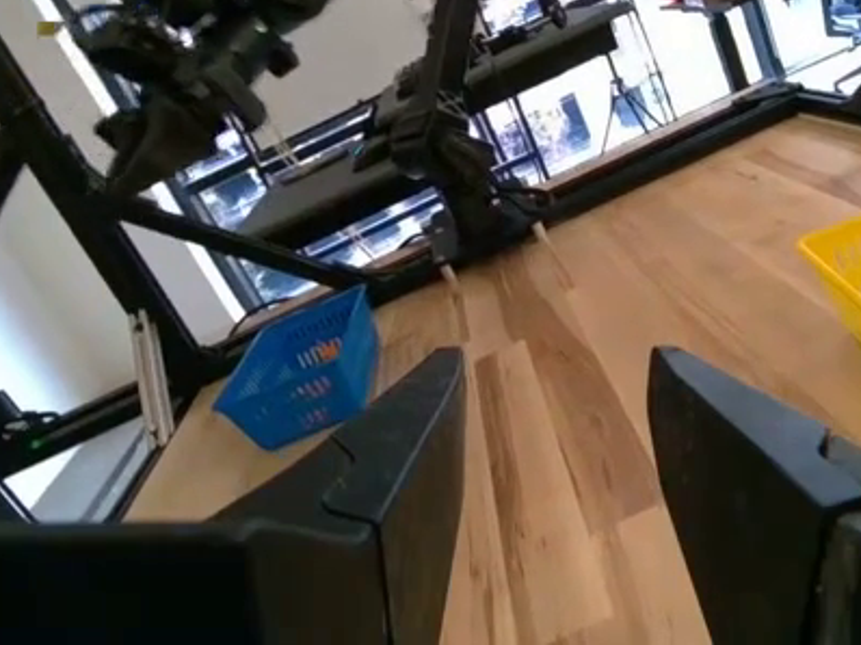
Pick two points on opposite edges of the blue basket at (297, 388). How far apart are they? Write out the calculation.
True size ≈ 14.3 cm
Edges: (217, 408), (377, 342)
Size in the image = √((377 − 217)² + (408 − 342)²) = 173 px
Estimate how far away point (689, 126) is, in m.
0.817
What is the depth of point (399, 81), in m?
0.791
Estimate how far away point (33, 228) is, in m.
3.019
